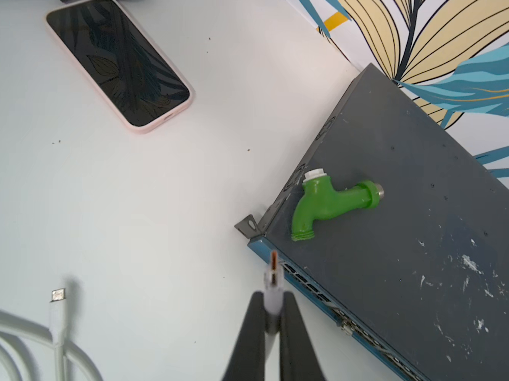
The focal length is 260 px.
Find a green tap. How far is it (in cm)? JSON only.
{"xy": [324, 204], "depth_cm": 23.4}
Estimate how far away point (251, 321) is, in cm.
7.7
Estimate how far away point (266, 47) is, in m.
0.371
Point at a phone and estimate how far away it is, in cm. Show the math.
Position in the image: (144, 88)
Opposite edges: (75, 2), (168, 118)
Size in pixels = √((168 - 75)² + (118 - 2)²) = 149 px
True size ≈ 15.5 cm
Depth = focal length · true size / size in pixels = 260 · 15.5 / 149 = 27.0 cm
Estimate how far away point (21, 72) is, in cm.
24.0
